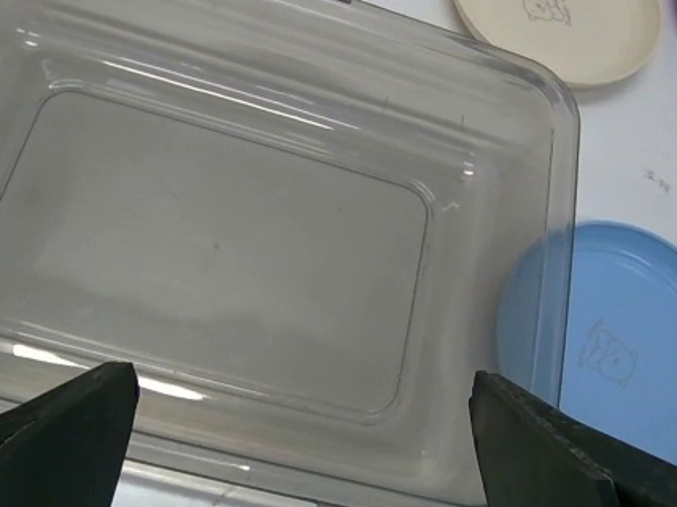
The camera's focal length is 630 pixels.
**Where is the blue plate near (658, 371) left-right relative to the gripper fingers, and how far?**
Right 9.9in

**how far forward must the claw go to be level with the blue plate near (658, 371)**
7.0in

